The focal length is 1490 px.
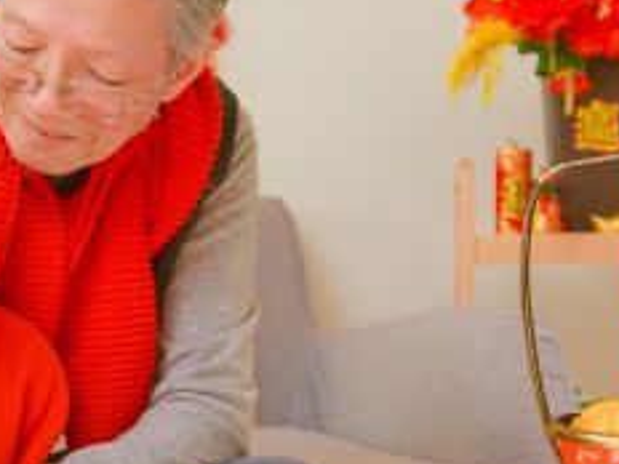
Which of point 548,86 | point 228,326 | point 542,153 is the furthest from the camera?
point 542,153

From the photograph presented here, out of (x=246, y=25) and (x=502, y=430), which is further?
(x=246, y=25)

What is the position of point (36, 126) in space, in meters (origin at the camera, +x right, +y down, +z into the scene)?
(-0.24, -0.09, 1.31)

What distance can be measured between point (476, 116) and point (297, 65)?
0.42 metres

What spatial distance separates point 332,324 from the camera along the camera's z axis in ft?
10.1

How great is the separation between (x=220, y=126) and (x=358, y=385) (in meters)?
1.07

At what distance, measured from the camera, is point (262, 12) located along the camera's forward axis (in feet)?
9.87

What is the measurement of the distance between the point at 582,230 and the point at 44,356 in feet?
5.33

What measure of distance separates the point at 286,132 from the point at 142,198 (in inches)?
61.7

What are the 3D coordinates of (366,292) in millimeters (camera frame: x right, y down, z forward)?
(117, 125, 3125)

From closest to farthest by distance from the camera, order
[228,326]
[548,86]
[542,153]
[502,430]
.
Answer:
[228,326], [502,430], [548,86], [542,153]

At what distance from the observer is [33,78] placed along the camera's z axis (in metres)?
1.28

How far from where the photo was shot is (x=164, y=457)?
1.37 m

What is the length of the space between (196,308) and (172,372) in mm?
75

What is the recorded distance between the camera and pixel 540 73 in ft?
8.97

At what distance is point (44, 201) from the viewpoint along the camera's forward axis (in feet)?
4.70

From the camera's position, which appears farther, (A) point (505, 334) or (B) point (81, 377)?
(A) point (505, 334)

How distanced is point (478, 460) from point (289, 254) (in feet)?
2.23

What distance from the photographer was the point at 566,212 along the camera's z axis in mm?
2810

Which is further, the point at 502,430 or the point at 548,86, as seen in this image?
the point at 548,86

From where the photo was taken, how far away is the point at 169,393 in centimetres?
147

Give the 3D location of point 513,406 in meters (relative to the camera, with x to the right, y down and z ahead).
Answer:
(0.29, 0.25, 2.19)

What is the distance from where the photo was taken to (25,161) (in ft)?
4.47
